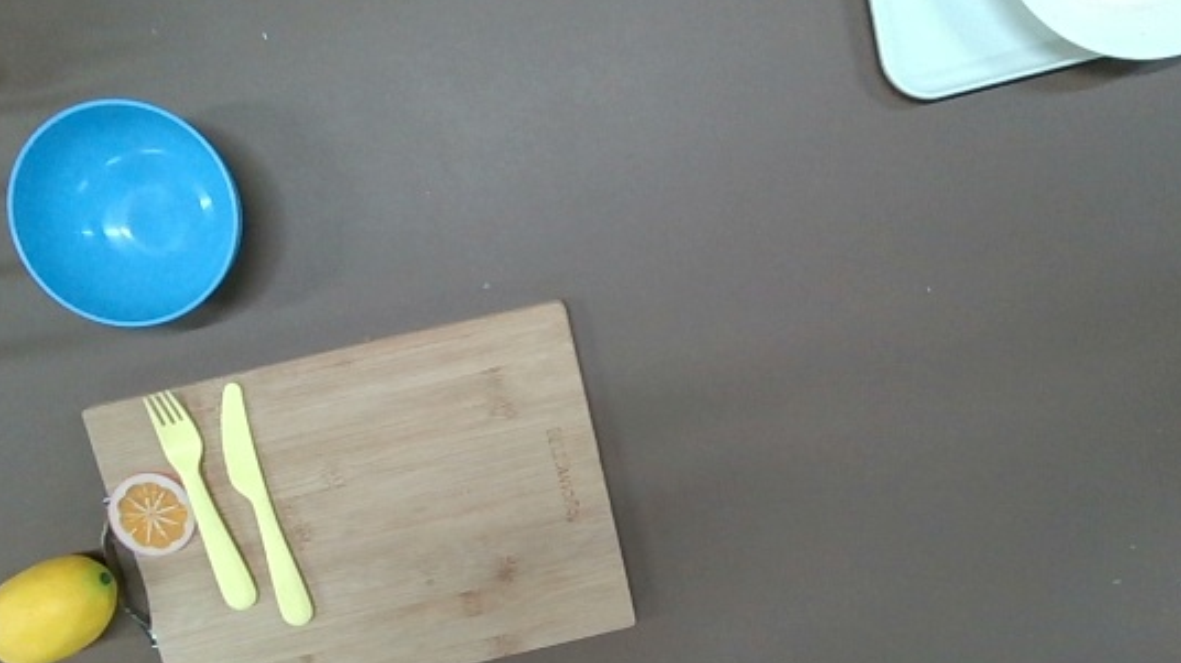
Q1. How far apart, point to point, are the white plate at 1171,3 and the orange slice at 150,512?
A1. about 30.5 inches

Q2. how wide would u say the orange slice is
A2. about 2.2 inches

